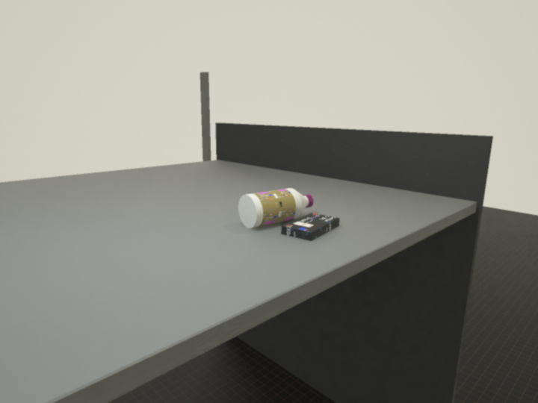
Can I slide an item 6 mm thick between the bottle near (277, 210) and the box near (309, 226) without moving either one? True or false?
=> True
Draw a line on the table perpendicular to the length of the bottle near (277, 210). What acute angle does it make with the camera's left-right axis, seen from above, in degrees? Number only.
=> 54
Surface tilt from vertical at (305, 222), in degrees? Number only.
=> 90
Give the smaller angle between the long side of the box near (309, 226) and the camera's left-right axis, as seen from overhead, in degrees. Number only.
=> 54
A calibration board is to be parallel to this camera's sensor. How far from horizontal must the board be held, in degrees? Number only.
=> 76
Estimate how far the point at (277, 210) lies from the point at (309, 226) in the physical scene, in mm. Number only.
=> 80
